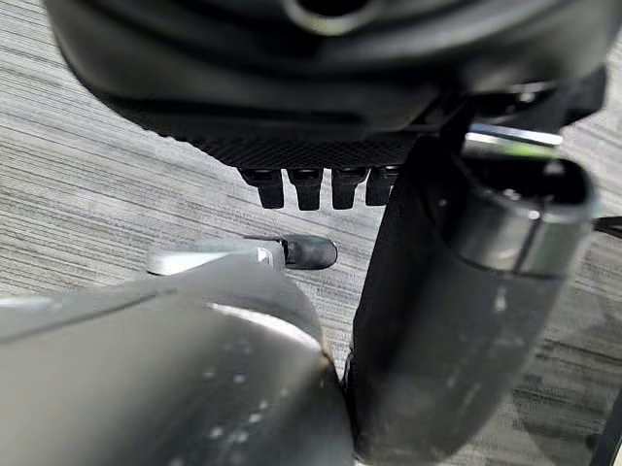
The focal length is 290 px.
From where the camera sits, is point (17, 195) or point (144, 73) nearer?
point (144, 73)

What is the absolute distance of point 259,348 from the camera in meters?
0.080

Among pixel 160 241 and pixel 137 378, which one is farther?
pixel 160 241

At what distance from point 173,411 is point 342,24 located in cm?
7.3

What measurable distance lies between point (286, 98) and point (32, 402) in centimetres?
7.2

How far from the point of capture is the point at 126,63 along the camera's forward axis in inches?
1.81

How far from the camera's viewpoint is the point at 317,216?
0.582 m

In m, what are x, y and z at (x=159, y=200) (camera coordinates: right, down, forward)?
(-0.313, -0.085, 0.555)

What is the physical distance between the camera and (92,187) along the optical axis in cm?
54.4

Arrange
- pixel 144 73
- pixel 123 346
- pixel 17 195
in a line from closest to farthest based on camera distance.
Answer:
pixel 144 73
pixel 123 346
pixel 17 195

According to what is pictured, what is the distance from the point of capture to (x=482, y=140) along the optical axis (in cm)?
4.6

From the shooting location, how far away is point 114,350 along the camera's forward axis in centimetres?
7.2

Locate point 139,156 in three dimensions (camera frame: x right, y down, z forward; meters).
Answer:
(-0.348, -0.166, 0.551)

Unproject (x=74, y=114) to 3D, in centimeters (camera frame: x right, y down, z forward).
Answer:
(-46.2, -24.2, 53.8)

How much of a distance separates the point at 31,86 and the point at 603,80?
803 mm

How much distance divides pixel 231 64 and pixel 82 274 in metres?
0.672

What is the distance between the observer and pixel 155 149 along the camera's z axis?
21.77 inches

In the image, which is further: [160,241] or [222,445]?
[160,241]

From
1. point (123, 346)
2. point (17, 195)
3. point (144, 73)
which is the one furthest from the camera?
point (17, 195)

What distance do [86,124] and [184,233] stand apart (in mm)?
264

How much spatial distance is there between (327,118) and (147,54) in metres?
0.029

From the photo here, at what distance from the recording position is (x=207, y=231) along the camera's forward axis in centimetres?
56.5

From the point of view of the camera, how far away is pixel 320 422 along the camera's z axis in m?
0.074
